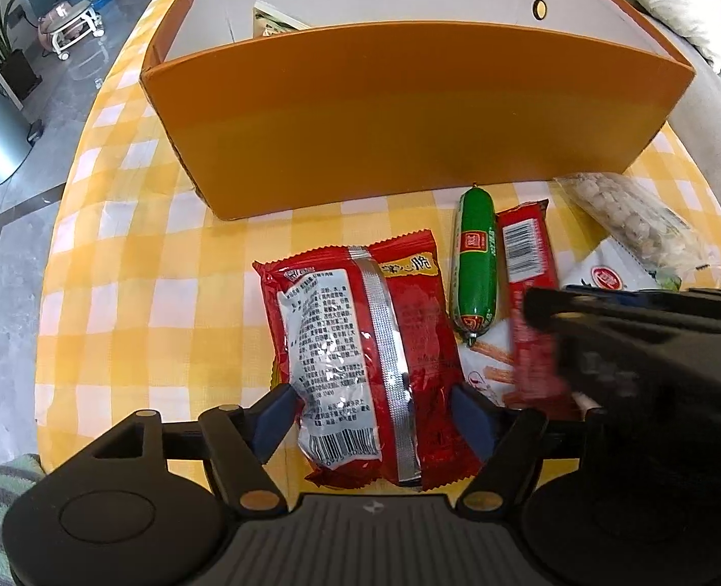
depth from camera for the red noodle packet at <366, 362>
13.9 cm

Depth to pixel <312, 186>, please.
20.2 cm

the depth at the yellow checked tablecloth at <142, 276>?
20.4 cm

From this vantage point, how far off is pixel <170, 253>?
21.0 cm

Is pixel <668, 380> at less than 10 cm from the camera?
Yes

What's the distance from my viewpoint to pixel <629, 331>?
7.9 cm

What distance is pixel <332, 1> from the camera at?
26.6 cm

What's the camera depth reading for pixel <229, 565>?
4.3 cm

